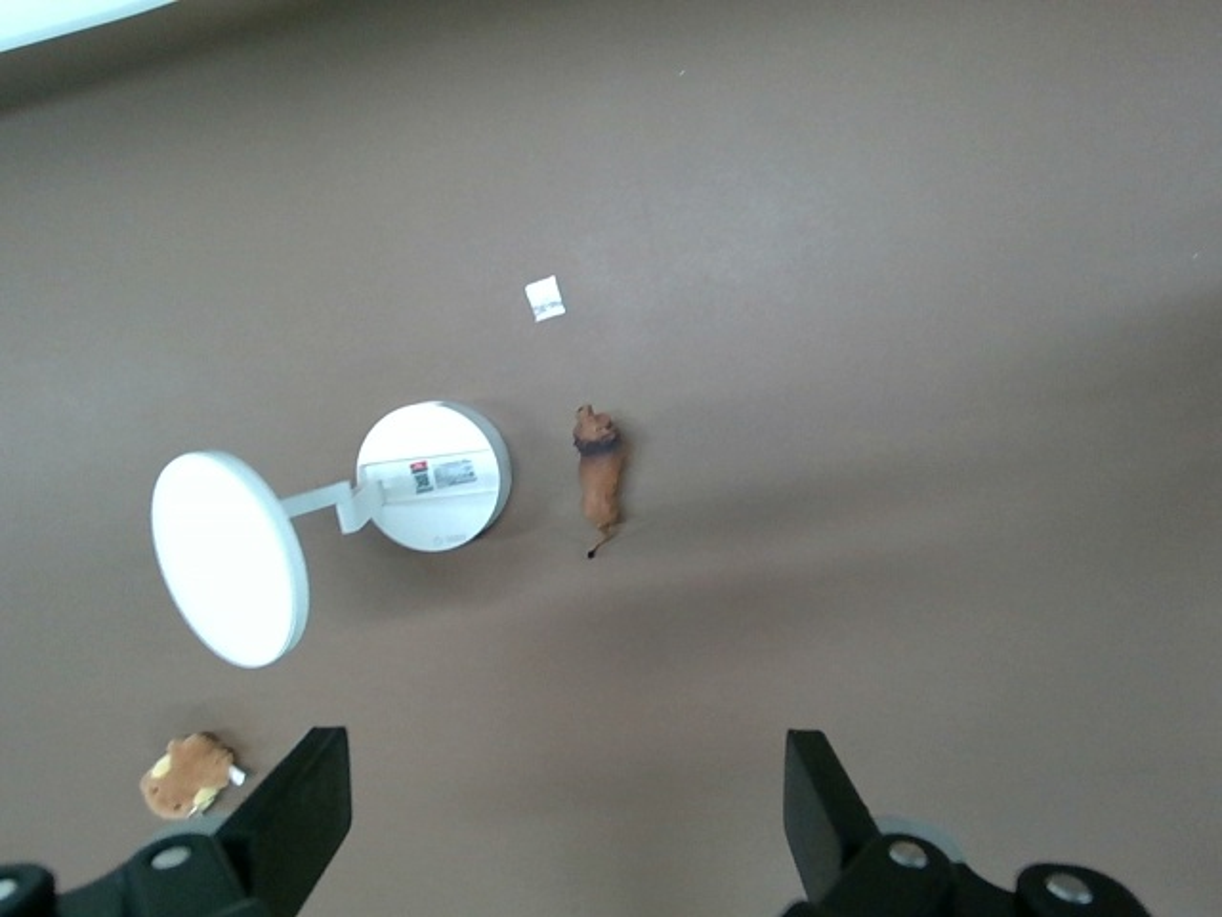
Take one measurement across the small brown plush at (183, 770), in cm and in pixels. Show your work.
Real size ≈ 6.0 cm
Edges: (168, 750), (209, 803)
Apparent size = sqrt((209 - 168)^2 + (803 - 750)^2) = 67 px
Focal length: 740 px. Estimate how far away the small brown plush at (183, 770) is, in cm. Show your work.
Distance from the camera = focal length * real size / apparent size = 740 * 6.0 / 67 = 66.3 cm
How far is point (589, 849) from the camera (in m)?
0.647
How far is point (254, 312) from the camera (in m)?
0.615
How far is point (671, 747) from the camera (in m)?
0.622
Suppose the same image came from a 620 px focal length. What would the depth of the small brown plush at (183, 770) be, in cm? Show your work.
Distance from the camera = focal length * real size / apparent size = 620 * 6.0 / 67 = 55.5 cm
